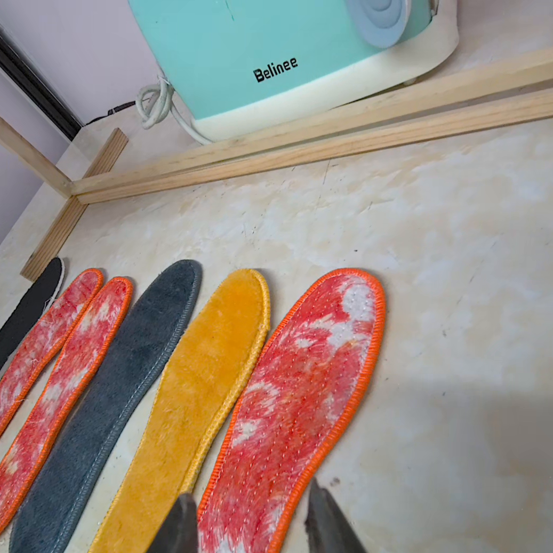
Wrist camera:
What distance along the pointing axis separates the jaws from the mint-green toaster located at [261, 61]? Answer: 32.4 centimeters
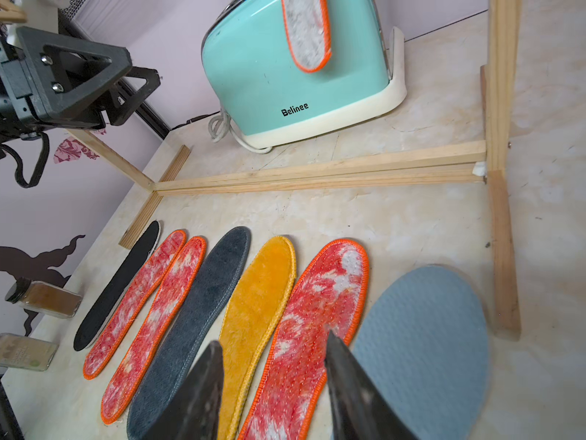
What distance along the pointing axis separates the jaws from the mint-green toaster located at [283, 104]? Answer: 33.3 centimeters
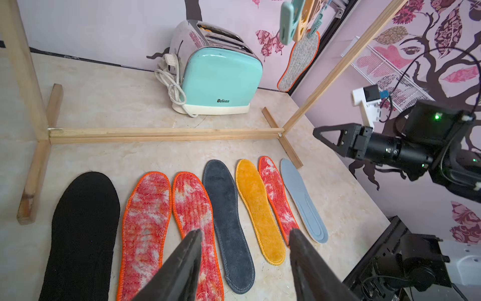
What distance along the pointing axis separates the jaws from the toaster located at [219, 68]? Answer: 40.4 centimeters
